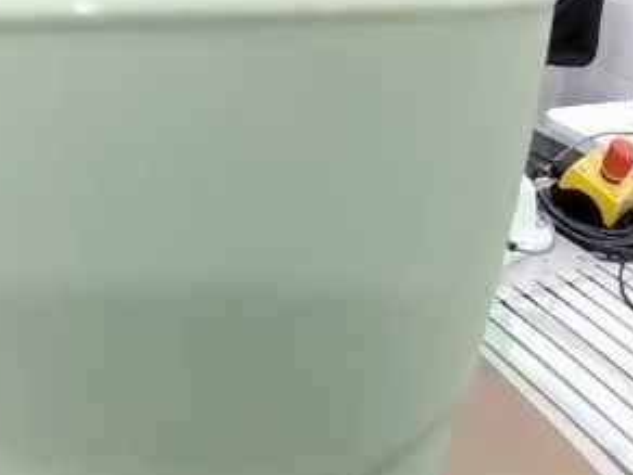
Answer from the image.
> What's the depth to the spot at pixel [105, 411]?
I'd estimate 6.0 cm.
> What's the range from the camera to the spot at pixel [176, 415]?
Its depth is about 6.2 cm.
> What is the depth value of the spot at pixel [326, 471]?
7.1 cm, roughly.
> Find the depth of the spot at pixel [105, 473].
The spot at pixel [105, 473] sits about 6.4 cm away.
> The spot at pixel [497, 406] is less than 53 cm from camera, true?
yep
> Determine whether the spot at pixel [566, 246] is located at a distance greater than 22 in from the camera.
yep
